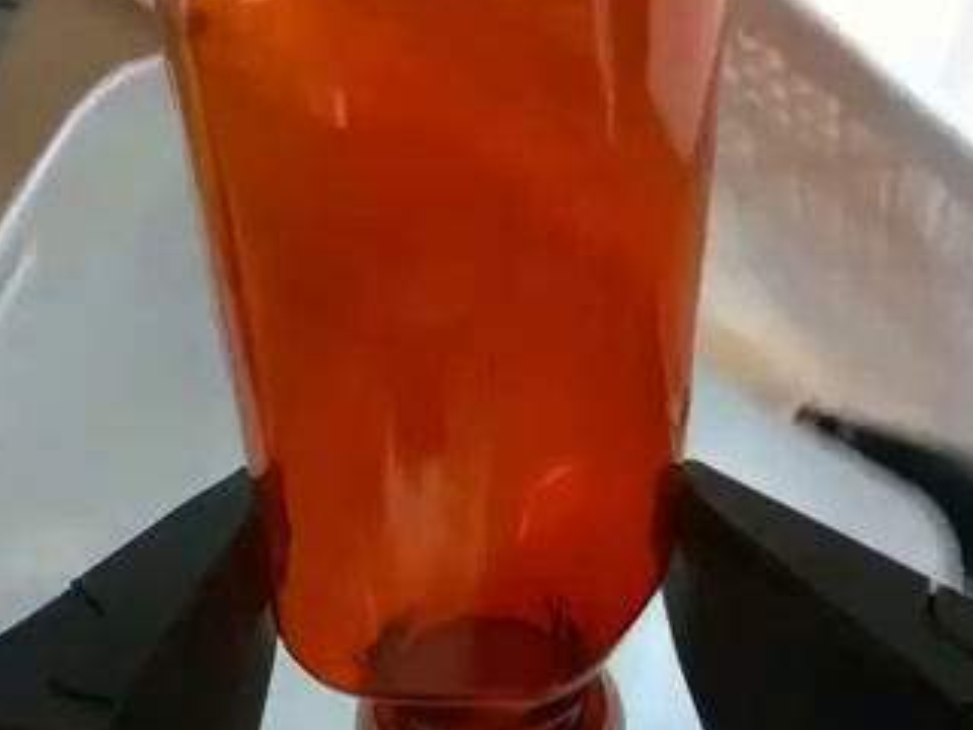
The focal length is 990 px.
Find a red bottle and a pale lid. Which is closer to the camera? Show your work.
Red bottle: pixel (451, 226), depth: about 7.8 cm
Pale lid: pixel (13, 500), depth: about 22.3 cm
Compare the depths: 7.8 < 22.3
Closer to the camera: red bottle
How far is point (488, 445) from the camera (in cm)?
8.5
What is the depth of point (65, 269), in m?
0.224
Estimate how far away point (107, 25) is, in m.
0.227
